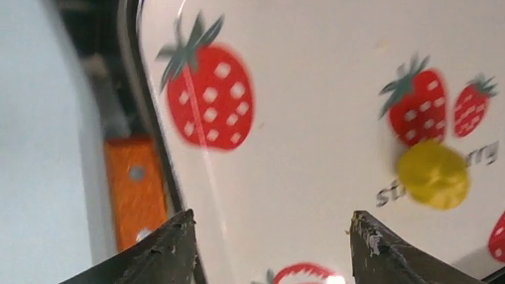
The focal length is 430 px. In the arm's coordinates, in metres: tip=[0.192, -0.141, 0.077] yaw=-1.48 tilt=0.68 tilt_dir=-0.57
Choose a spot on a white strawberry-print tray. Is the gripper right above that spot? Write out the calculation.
White strawberry-print tray: at (341, 45)
Spot straight below the gripper: (208, 161)
Offset right in the image ≈ 0.076 m
Offset up in the image ≈ 0.052 m
Image right, in the arm's axes = (cos(yaw), sin(yaw)) = (cos(-1.48), sin(-1.48)) = (0.091, -0.996)
Image up, in the arm's axes = (-sin(yaw), cos(yaw)) = (0.996, 0.091)
Move = offset right × image right + offset up × image up = 0.076 × (0.091, -0.996) + 0.052 × (0.996, 0.091) = (0.059, -0.071) m
Target = tip + move = (0.192, -0.141) + (0.059, -0.071) = (0.251, -0.212) m
Distance to move = √(0.059² + (-0.071)²) = 0.092 m
Lined up (within 0.02 m)? 0.092 ≥ 0.02, so no
